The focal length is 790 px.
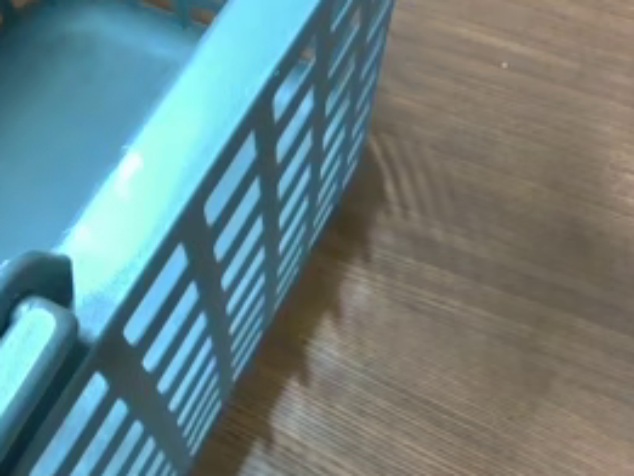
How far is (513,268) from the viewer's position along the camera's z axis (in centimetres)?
42.2

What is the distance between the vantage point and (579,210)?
437mm

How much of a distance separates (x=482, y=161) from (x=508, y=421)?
0.150m

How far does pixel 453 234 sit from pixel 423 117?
0.261 ft

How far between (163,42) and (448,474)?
0.289m

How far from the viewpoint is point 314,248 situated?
430 millimetres

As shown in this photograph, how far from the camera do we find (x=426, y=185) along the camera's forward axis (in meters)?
0.448

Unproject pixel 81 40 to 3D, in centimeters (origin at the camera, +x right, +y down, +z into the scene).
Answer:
(-14.2, -12.0, 46.9)

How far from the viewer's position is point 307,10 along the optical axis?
0.544 ft

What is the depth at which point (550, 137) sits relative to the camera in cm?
46.0

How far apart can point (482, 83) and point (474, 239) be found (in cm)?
10.7

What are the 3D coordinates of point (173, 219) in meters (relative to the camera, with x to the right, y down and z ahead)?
(-0.026, -0.003, 0.140)

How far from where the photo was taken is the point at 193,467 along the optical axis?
0.380 m

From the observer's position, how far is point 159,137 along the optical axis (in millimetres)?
145

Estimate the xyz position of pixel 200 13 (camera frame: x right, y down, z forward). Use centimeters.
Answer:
(-6.8, -13.1, 45.3)

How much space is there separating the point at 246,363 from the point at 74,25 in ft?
0.774

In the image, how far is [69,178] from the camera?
0.428 m

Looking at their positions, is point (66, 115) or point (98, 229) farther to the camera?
point (66, 115)

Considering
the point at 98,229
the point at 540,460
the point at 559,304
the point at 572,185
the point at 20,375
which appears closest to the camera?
the point at 20,375

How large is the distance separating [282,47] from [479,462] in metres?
0.273

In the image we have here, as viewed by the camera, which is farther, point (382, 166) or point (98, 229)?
point (382, 166)

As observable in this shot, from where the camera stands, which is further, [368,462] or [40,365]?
[368,462]

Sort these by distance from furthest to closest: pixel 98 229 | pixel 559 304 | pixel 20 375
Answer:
pixel 559 304 → pixel 98 229 → pixel 20 375
